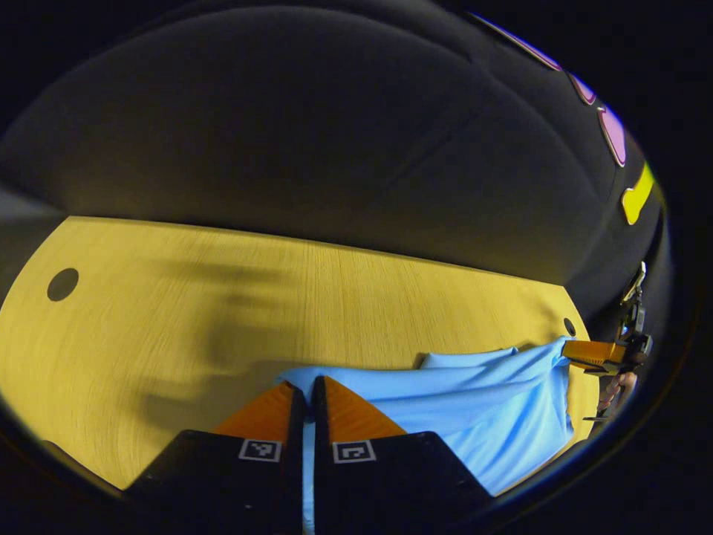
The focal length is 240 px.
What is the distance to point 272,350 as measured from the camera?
0.18m

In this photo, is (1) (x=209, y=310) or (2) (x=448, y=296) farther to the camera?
(2) (x=448, y=296)

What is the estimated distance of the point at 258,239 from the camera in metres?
0.26

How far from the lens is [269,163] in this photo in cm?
16.3

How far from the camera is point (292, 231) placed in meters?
0.26

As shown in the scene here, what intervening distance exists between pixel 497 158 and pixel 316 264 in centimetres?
22.7

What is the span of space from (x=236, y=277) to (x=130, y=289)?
0.12m

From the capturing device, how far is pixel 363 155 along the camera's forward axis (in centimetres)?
16.3

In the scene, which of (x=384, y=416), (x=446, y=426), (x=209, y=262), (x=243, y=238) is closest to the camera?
(x=384, y=416)

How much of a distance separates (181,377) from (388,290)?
23.4 centimetres

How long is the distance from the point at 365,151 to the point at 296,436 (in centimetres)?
19.8

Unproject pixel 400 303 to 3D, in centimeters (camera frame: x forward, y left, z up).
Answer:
(26.5, -5.1, -4.6)

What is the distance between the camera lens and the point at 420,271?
1.030ft

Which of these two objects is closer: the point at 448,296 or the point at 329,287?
the point at 329,287

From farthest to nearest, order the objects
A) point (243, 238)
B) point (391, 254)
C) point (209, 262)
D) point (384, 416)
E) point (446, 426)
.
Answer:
point (391, 254) → point (243, 238) → point (209, 262) → point (446, 426) → point (384, 416)

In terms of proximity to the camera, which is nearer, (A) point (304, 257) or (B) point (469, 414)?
(B) point (469, 414)

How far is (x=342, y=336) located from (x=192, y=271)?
173mm

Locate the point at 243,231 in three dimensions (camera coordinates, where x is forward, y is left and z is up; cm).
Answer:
(25.1, 12.9, 4.9)

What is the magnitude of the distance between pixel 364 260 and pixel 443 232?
0.340 ft

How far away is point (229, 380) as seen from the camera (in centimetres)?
15.0

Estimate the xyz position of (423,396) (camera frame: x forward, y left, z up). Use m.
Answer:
(0.181, -0.067, -0.130)

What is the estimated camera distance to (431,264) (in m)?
0.33

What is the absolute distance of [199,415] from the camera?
118mm
